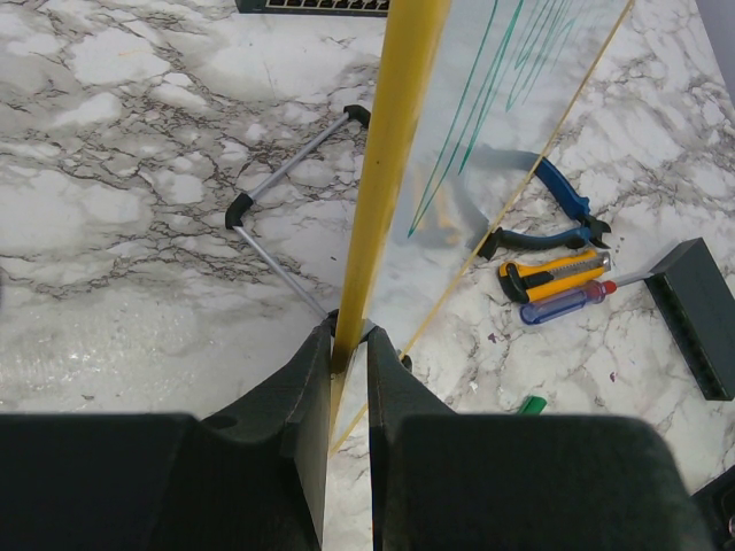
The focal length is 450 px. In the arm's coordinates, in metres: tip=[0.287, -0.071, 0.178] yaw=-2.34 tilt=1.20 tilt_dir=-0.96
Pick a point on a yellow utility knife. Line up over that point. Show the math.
Yellow utility knife: pixel (526, 284)
Where the gripper would land: (251, 374)
Gap right in the image ≈ 0.226 m
Gap up in the image ≈ 0.082 m
Image right, in the arm's axes = (cos(yaw), sin(yaw)) = (cos(-2.34), sin(-2.34)) = (-0.696, -0.718)
Image up, in the arm's axes = (-sin(yaw), cos(yaw)) = (0.718, -0.696)
Move = gap right · image right + gap up · image up = 0.226 · (-0.696, -0.718) + 0.082 · (0.718, -0.696) = (-0.098, -0.219) m
New position = tip + move = (0.287, -0.071) + (-0.098, -0.219) = (0.189, -0.290) m
Distance to move = √((-0.098)² + (-0.219)²) = 0.240 m
Lined up to begin with (within 0.02 m)? 0.240 ≥ 0.02, so no
